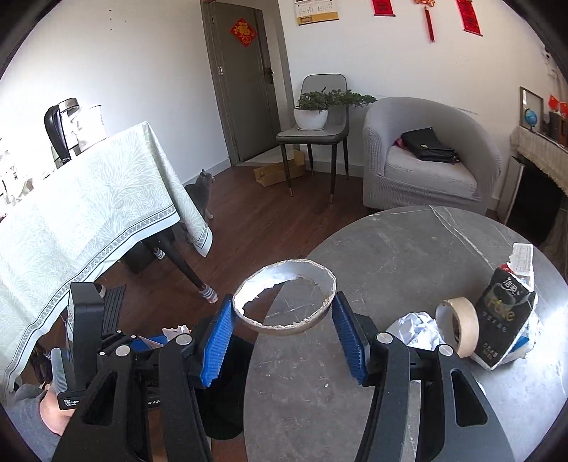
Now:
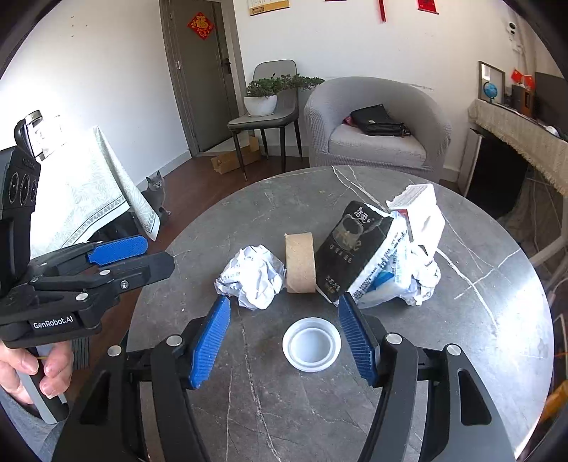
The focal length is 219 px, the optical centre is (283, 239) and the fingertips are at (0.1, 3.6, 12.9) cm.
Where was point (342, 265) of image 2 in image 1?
[496, 332]
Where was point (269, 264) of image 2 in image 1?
[438, 334]
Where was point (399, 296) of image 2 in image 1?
[524, 354]
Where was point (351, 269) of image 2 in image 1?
[505, 337]
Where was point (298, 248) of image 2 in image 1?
[464, 318]
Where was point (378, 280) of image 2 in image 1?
[517, 343]
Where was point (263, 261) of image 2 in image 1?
[433, 332]
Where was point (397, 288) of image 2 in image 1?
[528, 349]
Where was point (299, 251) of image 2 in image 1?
[467, 321]
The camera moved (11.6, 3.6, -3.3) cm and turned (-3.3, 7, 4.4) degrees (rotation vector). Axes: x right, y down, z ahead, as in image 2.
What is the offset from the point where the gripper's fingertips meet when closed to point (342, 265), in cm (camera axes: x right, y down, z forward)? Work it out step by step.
Same point in image 1: (496, 332)
Lens distortion: too large to triangulate
Depth by eye ≈ 15.0 cm
Right of the camera = (x - centre x) × depth / focal length = (342 - 283) × 15.0 / 219 = 4.0 cm
Down from the camera = (y - centre y) × depth / focal length = (265 - 239) × 15.0 / 219 = 1.8 cm
Offset = (right, down, depth) - fingertips = (4.0, 1.8, 15.0) - (0.1, 3.6, 12.9) = (3.9, -1.8, 2.1) cm
Between the fingers? no
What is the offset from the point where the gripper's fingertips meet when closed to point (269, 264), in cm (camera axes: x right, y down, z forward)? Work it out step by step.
Same point in image 1: (438, 334)
Lens distortion: too large to triangulate
Depth by eye ≈ 17.1 cm
Right of the camera = (x - centre x) × depth / focal length = (269 - 283) × 17.1 / 219 = -1.1 cm
Down from the camera = (y - centre y) × depth / focal length = (264 - 239) × 17.1 / 219 = 2.0 cm
Offset = (right, down, depth) - fingertips = (-1.1, 2.0, 17.1) - (0.1, 3.6, 12.9) = (-1.2, -1.6, 4.2) cm
Between the fingers? no
